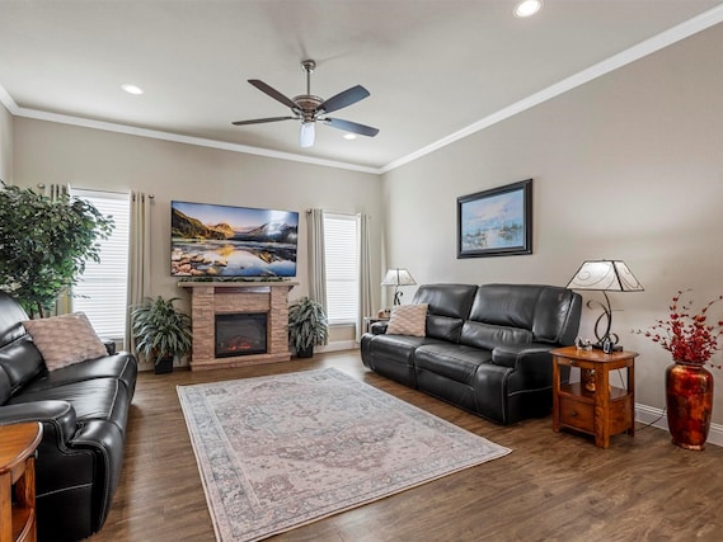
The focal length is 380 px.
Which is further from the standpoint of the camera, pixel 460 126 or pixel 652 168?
pixel 460 126

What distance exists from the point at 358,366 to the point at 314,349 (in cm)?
116

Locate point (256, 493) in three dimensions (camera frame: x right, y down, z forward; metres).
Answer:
(-0.60, 1.25, 2.13)

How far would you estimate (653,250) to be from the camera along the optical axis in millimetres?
3150

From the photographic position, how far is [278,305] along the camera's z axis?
562 centimetres

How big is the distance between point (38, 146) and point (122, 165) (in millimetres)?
853

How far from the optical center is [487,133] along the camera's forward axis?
15.5 ft

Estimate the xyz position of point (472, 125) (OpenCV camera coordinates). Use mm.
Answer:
(1418, -1877, 4864)

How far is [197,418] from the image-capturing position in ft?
10.7

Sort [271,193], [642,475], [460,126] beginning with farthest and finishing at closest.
[271,193]
[460,126]
[642,475]

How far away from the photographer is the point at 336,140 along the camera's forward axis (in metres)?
5.37

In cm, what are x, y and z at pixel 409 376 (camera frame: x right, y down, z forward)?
(52, 114, 408)

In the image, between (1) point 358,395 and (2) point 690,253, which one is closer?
(2) point 690,253

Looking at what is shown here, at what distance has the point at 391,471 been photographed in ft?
7.76

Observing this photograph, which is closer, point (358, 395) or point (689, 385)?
point (689, 385)

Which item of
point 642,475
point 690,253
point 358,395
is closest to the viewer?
point 642,475

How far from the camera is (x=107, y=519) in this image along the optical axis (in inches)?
74.8

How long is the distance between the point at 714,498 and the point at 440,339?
264 cm

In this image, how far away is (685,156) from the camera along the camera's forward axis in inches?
117

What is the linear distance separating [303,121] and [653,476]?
370 cm

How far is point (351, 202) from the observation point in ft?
21.6

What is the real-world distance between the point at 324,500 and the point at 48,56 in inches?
167

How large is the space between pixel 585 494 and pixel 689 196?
2396 millimetres
